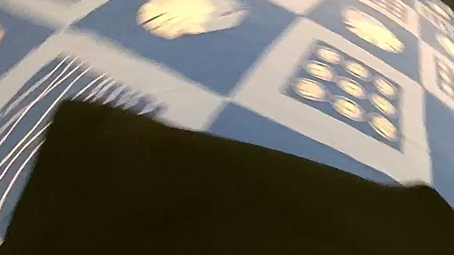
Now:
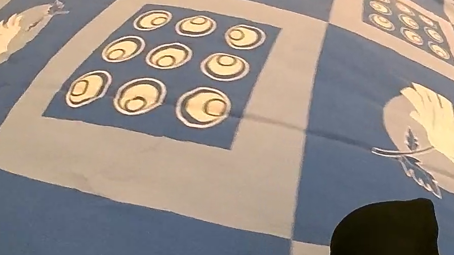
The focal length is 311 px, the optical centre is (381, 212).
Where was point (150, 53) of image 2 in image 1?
[338, 80]
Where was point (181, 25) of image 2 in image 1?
[349, 67]
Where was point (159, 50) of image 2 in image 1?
[343, 80]
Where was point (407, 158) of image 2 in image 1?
out of view
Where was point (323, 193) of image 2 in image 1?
[440, 183]
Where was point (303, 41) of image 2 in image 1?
[414, 98]
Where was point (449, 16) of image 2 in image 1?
out of view
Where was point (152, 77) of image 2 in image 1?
[348, 98]
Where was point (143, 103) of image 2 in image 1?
[353, 114]
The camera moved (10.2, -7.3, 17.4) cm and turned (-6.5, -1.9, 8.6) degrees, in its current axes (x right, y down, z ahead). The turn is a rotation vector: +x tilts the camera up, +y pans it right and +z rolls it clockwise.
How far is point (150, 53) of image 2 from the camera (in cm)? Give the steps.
Same point in image 1: (338, 80)
Lens distortion: too large to triangulate
Estimated depth ≈ 15.3 cm
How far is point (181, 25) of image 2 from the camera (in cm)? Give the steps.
Same point in image 1: (349, 67)
Lens distortion: too large to triangulate
Estimated depth ≈ 18.0 cm
